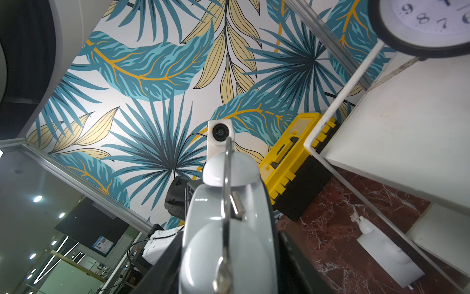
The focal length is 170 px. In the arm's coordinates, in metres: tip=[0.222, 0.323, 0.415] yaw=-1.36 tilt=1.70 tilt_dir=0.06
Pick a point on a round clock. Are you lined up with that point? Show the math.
Round clock: pixel (423, 28)
Spot straight below the gripper: below the image
Offset right in the image ~ 0.193 m
Offset up in the image ~ 0.072 m
Image right, in the arm's axes = (cos(yaw), sin(yaw)) = (cos(-1.36), sin(-1.36)) = (0.209, -0.978)
Image up, in the arm's axes = (-sin(yaw), cos(yaw)) = (0.978, 0.209)
Move = offset right * image right + offset up * image up = 0.193 * (0.209, -0.978) + 0.072 * (0.978, 0.209) = (0.111, -0.174) m
New position = tip + move = (0.222, 0.323) + (0.111, -0.174) = (0.333, 0.149) m
Length of the move = sqrt(0.111**2 + (-0.174)**2) = 0.206 m
Lined up (within 0.02 m)? 0.206 >= 0.02, so no
